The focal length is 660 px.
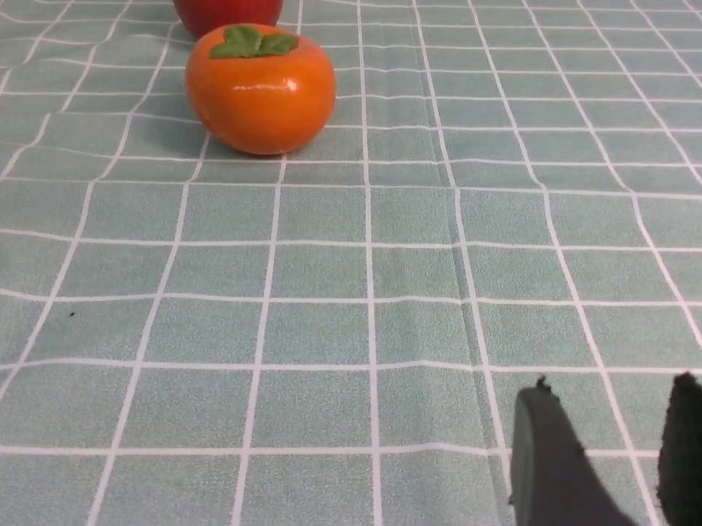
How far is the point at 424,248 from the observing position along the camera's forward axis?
30.5 centimetres

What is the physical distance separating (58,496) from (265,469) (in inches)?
2.63

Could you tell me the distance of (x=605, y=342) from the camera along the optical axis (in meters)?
0.258

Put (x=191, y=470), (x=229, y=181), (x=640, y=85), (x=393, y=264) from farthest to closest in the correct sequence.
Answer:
(x=640, y=85) > (x=229, y=181) > (x=393, y=264) > (x=191, y=470)

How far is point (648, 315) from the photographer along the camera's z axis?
0.882 ft

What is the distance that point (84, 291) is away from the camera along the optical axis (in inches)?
11.50

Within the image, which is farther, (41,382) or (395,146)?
(395,146)

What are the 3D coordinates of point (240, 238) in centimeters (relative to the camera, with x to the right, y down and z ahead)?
(-5.3, -1.2, 31.6)

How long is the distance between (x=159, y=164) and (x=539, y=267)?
0.213m

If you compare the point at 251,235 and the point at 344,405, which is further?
the point at 251,235

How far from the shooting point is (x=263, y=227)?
32.2 cm

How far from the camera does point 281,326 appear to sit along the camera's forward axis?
270mm

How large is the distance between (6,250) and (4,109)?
0.151 metres

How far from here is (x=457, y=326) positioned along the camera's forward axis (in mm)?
267

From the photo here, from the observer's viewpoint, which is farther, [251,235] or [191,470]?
[251,235]

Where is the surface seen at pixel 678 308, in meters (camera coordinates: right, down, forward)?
(0.134, 0.019, 0.272)

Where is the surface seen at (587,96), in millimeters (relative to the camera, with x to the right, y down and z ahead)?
(147, -103, 416)

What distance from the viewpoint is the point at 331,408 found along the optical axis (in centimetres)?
23.7

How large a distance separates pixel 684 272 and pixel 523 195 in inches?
3.30

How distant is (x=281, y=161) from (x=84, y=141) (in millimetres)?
121

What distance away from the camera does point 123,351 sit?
0.264 m

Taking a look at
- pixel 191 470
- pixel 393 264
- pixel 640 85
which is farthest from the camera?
pixel 640 85

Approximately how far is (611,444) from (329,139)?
234mm
